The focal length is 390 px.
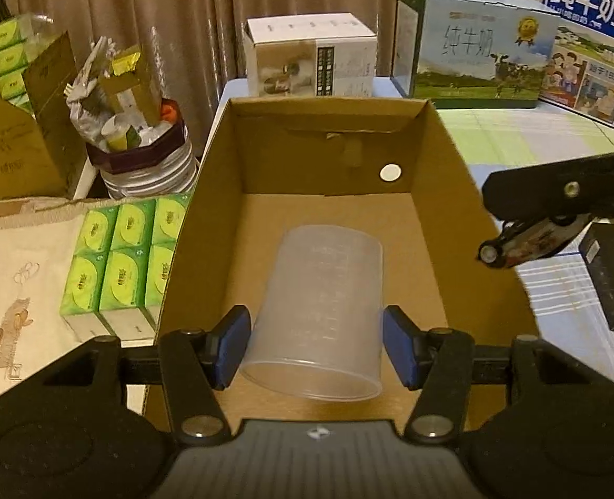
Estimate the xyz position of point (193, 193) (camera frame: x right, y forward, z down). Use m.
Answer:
(-0.081, 0.269, -0.039)

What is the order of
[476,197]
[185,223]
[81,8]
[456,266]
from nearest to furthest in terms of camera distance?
[185,223], [476,197], [456,266], [81,8]

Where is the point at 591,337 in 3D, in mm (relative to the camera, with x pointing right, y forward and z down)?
(290, 319, 97)

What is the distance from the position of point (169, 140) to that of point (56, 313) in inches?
22.34

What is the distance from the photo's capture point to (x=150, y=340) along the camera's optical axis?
617 millimetres

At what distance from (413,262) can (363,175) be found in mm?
118

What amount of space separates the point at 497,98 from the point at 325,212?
420mm

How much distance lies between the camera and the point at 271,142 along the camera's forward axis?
409 mm

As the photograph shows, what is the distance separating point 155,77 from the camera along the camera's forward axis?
1421mm

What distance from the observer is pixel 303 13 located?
129.6 cm

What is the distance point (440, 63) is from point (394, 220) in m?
0.304

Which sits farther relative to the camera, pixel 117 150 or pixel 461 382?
pixel 117 150

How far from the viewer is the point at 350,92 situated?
565 millimetres

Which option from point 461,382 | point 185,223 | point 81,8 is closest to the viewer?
point 461,382

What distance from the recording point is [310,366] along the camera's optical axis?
12.1 centimetres

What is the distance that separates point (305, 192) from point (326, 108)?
11.5 cm

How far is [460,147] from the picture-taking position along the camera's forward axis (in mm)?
535

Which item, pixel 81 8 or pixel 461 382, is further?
pixel 81 8

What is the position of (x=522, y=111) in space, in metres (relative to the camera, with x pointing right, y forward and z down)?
(0.401, 0.618, -0.250)

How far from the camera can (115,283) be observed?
0.595 meters

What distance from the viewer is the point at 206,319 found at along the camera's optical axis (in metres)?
0.292

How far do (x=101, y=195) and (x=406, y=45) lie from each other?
931 mm

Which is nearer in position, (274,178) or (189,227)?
(189,227)
